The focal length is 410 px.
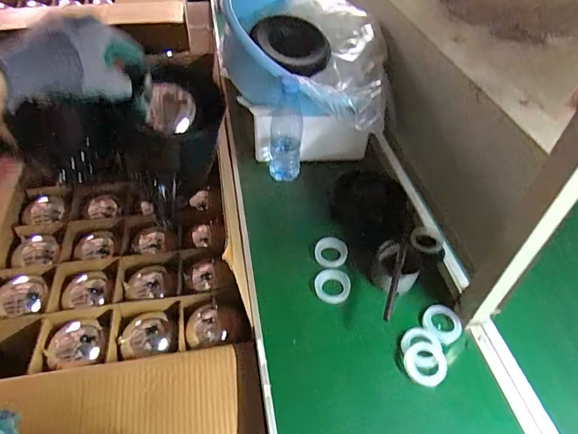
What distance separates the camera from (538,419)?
0.57m

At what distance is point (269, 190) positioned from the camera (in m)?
0.85

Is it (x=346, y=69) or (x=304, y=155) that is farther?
(x=304, y=155)

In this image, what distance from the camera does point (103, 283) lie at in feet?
2.49

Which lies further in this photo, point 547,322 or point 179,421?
point 547,322

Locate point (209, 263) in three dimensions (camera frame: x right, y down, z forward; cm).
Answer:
(-15.3, 9.1, 78.9)

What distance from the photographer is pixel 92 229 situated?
2.770 ft

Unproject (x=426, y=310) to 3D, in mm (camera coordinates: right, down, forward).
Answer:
(223, 153, 657)

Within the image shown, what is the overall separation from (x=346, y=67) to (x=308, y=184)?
25.0cm

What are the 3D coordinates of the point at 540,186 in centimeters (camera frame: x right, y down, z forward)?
(29.5, -3.6, 47.0)

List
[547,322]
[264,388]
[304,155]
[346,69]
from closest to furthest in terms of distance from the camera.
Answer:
[264,388]
[547,322]
[346,69]
[304,155]

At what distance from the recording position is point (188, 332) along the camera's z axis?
69.5 cm

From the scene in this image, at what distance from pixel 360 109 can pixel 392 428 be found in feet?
1.77

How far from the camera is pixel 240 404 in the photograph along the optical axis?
0.60m

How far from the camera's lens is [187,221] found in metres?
0.86

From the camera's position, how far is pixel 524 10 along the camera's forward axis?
2.742 feet

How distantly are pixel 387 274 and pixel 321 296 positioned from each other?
11.8 cm

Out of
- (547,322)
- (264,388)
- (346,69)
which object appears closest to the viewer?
(264,388)

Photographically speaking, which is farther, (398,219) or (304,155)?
(304,155)

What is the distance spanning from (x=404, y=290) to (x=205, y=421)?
0.36m

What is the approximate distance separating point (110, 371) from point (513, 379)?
596 millimetres

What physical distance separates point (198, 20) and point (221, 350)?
152.8 cm

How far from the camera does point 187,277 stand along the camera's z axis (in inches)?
30.76
